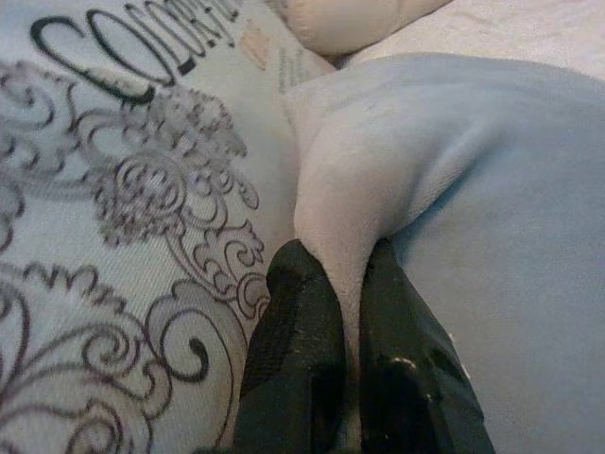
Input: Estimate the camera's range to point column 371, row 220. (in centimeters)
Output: 8.1 cm.
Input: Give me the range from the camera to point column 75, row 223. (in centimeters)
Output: 9.8 cm.
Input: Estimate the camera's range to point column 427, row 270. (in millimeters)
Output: 98 mm.
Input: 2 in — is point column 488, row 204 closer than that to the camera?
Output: Nope.
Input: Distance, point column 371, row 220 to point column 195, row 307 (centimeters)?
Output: 5.2 cm.
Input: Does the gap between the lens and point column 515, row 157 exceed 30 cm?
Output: Nope.
